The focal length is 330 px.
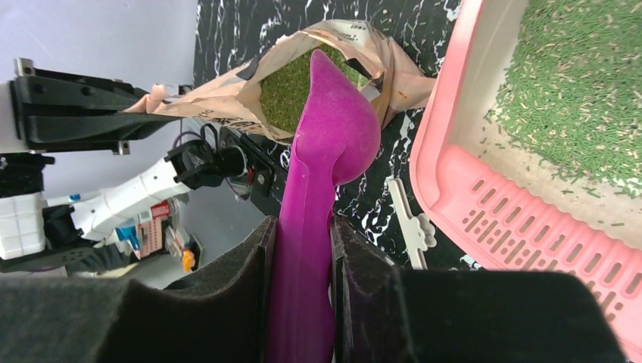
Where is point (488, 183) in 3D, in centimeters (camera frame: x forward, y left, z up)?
(28.1, -14.4, 0.1)

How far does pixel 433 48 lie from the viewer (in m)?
0.371

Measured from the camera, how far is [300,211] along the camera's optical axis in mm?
134

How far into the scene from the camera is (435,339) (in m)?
0.031

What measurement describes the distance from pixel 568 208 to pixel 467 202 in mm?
108

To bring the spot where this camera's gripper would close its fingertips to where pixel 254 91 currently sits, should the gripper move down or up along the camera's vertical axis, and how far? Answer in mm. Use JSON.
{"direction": "up", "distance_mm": 94}

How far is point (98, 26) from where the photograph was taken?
651 mm

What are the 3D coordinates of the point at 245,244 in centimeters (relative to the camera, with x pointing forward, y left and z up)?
(10.7, 2.5, -2.0)

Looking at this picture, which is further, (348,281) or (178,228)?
(178,228)

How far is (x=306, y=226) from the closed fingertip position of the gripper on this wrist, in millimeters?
21

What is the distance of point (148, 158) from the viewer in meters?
0.891

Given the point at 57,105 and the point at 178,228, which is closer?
the point at 57,105

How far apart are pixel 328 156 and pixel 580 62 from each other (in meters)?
0.264

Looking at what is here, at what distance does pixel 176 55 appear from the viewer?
78.4cm

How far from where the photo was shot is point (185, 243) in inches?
40.10

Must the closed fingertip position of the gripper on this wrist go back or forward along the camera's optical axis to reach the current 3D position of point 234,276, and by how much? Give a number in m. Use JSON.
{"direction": "back", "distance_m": 0.070}

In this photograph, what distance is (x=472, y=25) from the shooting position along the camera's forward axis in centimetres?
21.2

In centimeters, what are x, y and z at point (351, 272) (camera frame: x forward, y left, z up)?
(8.2, -0.8, -2.2)

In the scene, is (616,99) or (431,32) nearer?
(616,99)

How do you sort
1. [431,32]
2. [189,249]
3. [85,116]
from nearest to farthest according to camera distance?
[85,116] < [431,32] < [189,249]

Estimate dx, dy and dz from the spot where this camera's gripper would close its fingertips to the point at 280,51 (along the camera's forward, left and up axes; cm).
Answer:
(10.8, 2.5, 12.2)

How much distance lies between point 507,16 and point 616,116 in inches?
4.86

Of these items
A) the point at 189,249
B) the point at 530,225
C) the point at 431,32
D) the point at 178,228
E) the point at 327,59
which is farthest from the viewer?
the point at 178,228

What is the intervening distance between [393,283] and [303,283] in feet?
0.256

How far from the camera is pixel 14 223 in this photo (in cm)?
43.7

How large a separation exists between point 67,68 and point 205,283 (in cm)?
80.0
